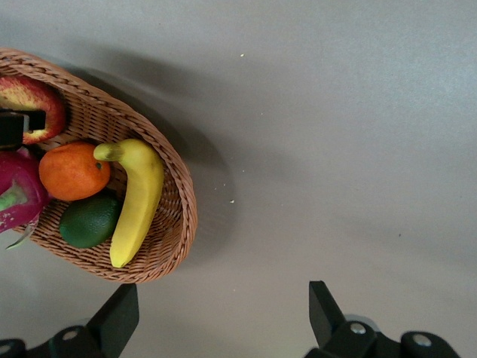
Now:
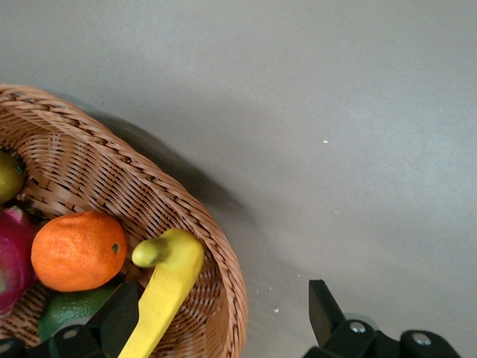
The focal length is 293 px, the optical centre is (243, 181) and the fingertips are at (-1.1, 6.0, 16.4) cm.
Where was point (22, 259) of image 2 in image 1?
[35, 181]
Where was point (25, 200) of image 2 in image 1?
[31, 144]
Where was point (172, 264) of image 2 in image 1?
[128, 161]
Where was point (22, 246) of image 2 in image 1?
[32, 172]
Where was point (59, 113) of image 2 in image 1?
[29, 64]
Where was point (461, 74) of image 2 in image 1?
out of view
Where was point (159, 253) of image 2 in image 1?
[112, 150]
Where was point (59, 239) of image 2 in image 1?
[54, 161]
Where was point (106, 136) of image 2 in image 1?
[66, 76]
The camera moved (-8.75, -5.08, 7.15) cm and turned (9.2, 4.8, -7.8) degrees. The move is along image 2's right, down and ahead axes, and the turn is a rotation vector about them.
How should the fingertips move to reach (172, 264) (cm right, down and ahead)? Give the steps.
Same point in image 1: (128, 161)
Lens distortion: small
Corrected for the turn = (128, 161) rotated by (-9.2, -4.8, 7.8) degrees = (100, 190)
Parallax in y = 190 - 264 = -74 px
Pixels from centre = 190 - 181 = 9 px
Depth = (focal length * move down - pixels from centre * move ahead) / parallax = (293 * (-5.08) - 9 * 7.15) / (-74) = (-1488.44 - 64.35) / (-74) = -1552.79 / (-74) = 21.0 cm
Right of the camera = (x - centre x) * depth / focal length = (172 - 243) * 21.0 / 293 = -5.1 cm
Down from the camera = (y - centre y) * depth / focal length = (264 - 181) * 21.0 / 293 = 5.9 cm
From the fingertips = (right, down, depth) - fingertips = (-5.1, 5.9, 21.0) - (-1.1, 6.0, 16.4) = (-4.0, -0.1, 4.6) cm
Is that point where the fingertips would close? no
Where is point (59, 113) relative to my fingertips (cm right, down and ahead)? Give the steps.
Same point in image 1: (29, 64)
Lens distortion: small
Corrected for the turn = (29, 64) rotated by (-9.2, -4.8, 7.8) degrees = (18, 81)
Parallax in x = 18 - 59 = -41 px
Pixels from centre = 18 - 243 = -225 px
Depth = (focal length * move right - pixels from centre * move ahead) / parallax = (293 * (-8.75) - (-225) * 7.15) / (-41) = (-2563.75 - (-1608.75)) / (-41) = -955 / (-41) = 23.3 cm
Right of the camera ≈ -14.9 cm
Down from the camera ≈ -5.5 cm
From the fingertips = (right, down, depth) - fingertips = (-14.9, -5.5, 23.3) - (-1.1, 6.0, 16.4) = (-13.8, -11.5, 6.9) cm
Is that point where the fingertips would close? no
